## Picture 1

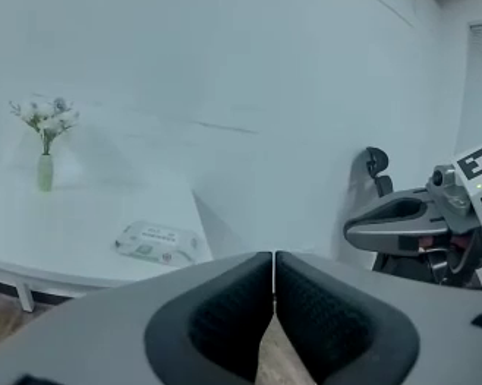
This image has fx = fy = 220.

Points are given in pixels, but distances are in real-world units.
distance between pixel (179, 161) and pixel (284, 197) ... 0.68 m
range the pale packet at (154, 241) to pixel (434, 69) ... 2.71 m
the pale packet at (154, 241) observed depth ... 0.58 m
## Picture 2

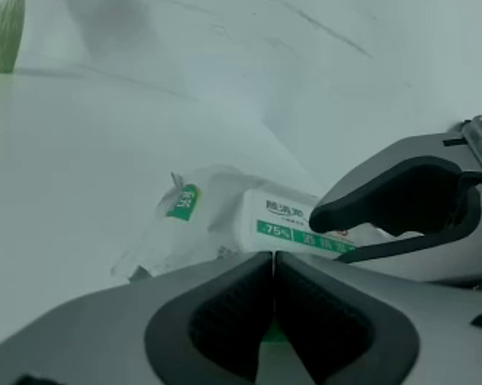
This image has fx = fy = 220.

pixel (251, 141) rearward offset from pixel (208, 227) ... 0.32 m
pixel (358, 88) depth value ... 0.66 m
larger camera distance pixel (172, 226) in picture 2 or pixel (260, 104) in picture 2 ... Pixel (260, 104) in picture 2
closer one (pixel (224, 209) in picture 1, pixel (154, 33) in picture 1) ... Pixel (154, 33) in picture 1
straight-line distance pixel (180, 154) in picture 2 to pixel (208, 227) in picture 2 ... 0.18 m
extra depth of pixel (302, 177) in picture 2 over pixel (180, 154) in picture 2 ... 0.11 m
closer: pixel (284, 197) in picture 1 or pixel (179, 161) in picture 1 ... Pixel (179, 161) in picture 1
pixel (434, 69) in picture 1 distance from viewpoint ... 1.50 m
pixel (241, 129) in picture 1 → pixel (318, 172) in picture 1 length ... 0.62 m
